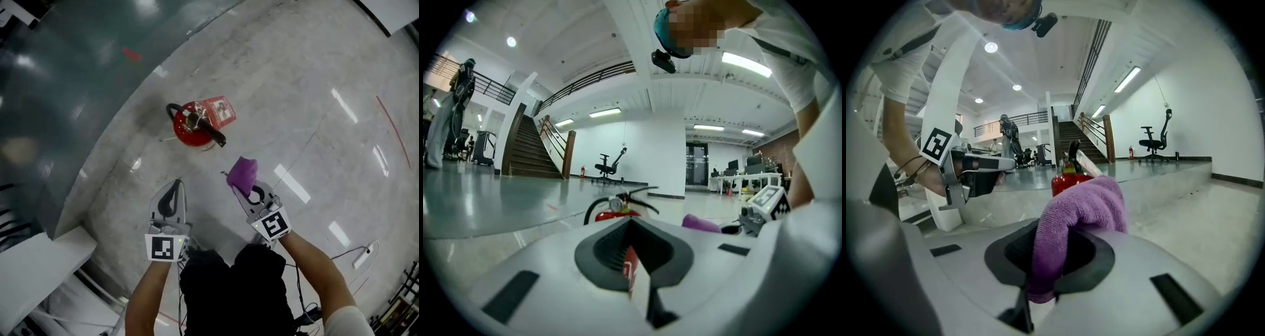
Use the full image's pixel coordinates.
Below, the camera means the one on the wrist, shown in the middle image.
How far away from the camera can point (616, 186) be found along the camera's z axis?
7.282 feet

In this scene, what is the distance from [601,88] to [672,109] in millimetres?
2245

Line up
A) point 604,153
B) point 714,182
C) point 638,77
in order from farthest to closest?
1. point 714,182
2. point 604,153
3. point 638,77

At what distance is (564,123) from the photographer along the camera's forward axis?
3490 mm

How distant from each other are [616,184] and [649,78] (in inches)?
104.50

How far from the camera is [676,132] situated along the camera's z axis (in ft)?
8.862

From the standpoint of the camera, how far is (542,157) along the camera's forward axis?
2.115 meters

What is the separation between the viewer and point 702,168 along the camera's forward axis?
4.439m

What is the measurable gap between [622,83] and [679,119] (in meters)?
1.944

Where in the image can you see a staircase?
(531, 147)

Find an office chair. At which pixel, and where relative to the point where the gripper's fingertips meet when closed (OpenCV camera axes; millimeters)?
(604, 167), offset (-718, -77, 2372)

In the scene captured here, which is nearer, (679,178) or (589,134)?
(679,178)

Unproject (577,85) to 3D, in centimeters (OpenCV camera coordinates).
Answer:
(-198.0, -303.0, 273.9)

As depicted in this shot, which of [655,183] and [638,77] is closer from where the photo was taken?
[638,77]

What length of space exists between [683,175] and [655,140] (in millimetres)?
1293

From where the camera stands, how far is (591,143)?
11.736 ft

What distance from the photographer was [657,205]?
1.762 metres

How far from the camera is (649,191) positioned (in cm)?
274.4

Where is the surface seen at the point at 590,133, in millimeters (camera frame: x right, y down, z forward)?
(-1657, -1378, 3671)
